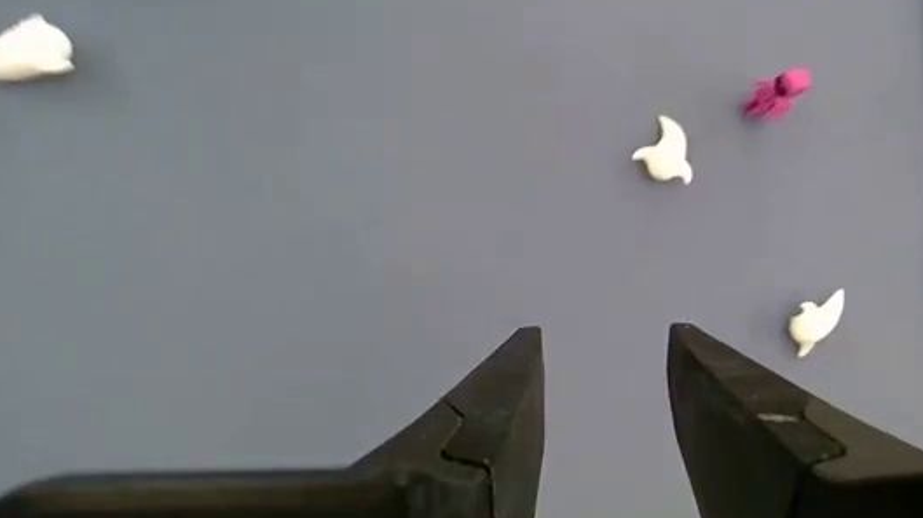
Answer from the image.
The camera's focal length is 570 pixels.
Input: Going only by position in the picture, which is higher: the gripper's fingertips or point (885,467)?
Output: The gripper's fingertips
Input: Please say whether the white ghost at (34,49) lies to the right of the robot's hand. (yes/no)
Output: No
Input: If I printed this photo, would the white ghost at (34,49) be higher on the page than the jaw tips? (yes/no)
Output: Yes
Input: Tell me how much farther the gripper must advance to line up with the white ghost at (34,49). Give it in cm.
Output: 9.8 centimeters
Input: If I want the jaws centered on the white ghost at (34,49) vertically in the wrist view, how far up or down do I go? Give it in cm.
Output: 5.6 centimeters up
